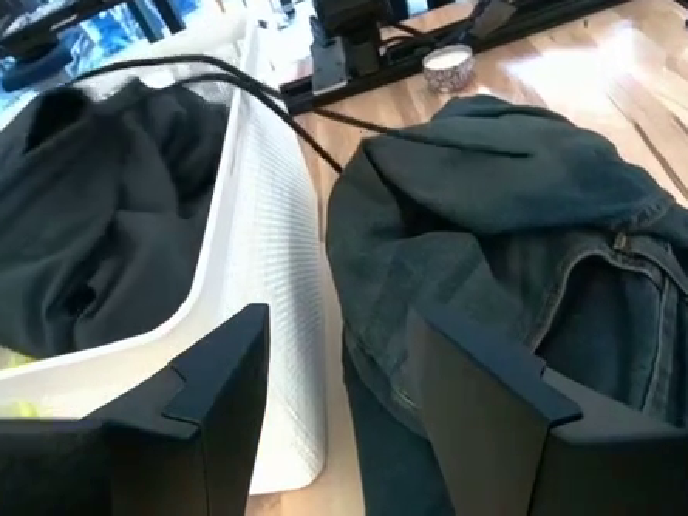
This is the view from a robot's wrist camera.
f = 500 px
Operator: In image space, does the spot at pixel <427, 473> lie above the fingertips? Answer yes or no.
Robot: no
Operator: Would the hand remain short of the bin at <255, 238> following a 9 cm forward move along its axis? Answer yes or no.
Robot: yes
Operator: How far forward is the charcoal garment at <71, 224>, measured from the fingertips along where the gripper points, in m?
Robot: 0.25
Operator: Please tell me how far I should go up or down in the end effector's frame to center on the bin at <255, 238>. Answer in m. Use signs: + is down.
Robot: 0.05
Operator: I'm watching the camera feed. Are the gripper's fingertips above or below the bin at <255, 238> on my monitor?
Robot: below
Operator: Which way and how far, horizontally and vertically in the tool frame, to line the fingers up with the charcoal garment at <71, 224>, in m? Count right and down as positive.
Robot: (-0.17, 0.06)
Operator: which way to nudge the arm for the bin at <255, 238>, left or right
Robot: left
